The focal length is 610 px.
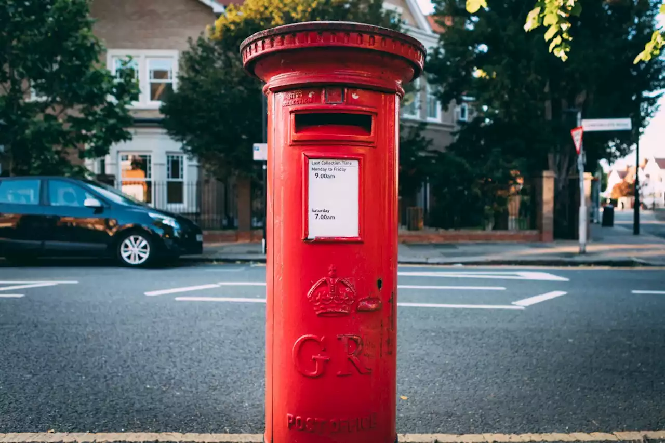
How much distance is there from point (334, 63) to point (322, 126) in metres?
0.26

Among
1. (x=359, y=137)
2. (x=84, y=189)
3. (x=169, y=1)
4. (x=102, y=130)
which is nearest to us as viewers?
(x=359, y=137)

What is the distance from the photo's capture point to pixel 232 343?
17.3ft

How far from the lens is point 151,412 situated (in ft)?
12.1

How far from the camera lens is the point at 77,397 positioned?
3.95m

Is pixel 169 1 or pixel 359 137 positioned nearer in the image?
pixel 359 137

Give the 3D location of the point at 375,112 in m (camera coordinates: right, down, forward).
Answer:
(0.18, -0.45, 2.49)

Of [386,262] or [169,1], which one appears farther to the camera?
[169,1]

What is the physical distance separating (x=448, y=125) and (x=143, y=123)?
12925mm

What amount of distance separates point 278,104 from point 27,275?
8.31 m

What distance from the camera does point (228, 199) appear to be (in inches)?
721

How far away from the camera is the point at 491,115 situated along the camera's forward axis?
1691 cm

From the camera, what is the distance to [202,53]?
16.2 m

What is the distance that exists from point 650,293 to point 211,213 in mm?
12659

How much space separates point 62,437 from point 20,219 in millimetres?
8739

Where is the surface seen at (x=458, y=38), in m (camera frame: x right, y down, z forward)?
(3.46, -5.03, 16.66)

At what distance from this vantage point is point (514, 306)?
22.8ft

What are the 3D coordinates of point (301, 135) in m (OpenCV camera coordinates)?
(-0.13, -0.35, 2.45)

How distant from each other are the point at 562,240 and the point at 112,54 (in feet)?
54.4

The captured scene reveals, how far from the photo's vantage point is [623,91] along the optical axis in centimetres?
1652

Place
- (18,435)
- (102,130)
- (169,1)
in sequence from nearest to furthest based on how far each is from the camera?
(18,435) < (102,130) < (169,1)

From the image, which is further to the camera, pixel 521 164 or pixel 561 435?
pixel 521 164

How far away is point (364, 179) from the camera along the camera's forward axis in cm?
247
